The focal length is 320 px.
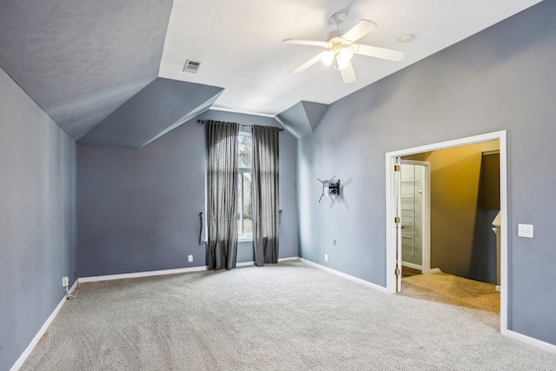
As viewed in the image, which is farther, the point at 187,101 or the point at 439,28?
the point at 187,101

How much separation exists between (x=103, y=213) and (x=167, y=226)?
104 cm

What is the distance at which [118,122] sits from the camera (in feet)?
15.7

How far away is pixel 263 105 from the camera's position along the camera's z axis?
5.83 m

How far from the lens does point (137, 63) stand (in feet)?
11.4

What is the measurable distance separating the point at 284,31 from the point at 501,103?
224 cm

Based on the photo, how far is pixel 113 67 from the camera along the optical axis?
10.4 feet

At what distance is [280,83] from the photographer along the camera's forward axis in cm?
469

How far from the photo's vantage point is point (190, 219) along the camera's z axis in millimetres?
5908

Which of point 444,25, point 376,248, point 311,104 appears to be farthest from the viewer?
point 311,104

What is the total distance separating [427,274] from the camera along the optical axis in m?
5.54

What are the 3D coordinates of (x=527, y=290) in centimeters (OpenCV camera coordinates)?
(227, 96, 288)

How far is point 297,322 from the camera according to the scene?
11.3ft

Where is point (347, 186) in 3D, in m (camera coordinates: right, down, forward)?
(1.14, 0.03, 5.27)

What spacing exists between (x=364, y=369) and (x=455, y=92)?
300 centimetres

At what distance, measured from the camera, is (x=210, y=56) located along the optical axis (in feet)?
12.4

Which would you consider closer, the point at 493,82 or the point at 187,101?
the point at 493,82

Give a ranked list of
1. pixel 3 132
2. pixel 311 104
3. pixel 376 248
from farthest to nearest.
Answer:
pixel 311 104 → pixel 376 248 → pixel 3 132

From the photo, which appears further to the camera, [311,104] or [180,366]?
[311,104]

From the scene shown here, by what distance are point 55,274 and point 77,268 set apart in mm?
1425

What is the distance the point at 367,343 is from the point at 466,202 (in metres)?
4.05

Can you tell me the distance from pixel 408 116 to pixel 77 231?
5218 millimetres

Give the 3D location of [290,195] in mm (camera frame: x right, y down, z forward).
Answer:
(274, 221, 6784)
